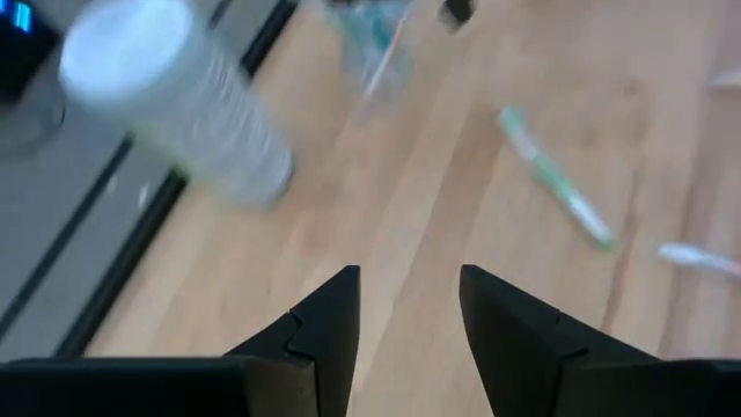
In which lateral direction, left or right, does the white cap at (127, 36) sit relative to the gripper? It's left for the white cap at (127, 36).
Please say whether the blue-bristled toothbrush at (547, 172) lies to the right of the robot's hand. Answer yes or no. yes
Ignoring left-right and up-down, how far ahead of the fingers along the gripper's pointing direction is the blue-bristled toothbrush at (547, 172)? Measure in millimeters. That'd be 304 mm.
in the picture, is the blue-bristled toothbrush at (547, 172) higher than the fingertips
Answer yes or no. Yes.
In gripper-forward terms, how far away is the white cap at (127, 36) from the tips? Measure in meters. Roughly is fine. 0.20 m.
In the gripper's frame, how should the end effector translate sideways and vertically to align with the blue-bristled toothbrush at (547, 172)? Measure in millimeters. Move 179 mm right and 43 mm down.
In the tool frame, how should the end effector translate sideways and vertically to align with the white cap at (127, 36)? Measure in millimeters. It's 190 mm left and 83 mm up in the gripper's frame.
